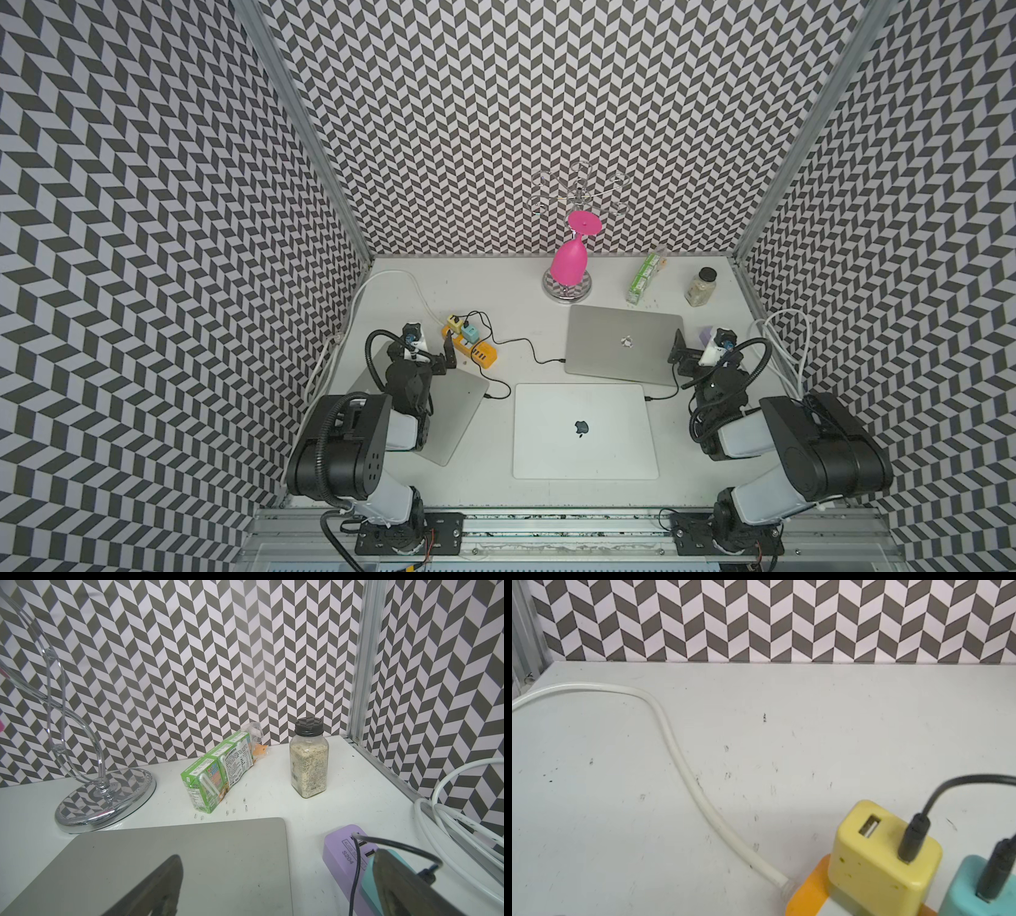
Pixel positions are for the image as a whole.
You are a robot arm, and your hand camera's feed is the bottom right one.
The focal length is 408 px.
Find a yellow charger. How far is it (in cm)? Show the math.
Pixel: (884, 871)
Edge pixels: (853, 913), (906, 826)
Apparent span = sqrt((906 - 853)**2 + (913 - 826)**2) = 102 px
Real span ~ 4.6 cm
Depth = focal length * real span / apparent span = 408 * 4.6 / 102 = 18.4 cm
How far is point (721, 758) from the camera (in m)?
0.329
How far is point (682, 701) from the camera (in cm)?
39.8
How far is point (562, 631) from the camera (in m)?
0.506
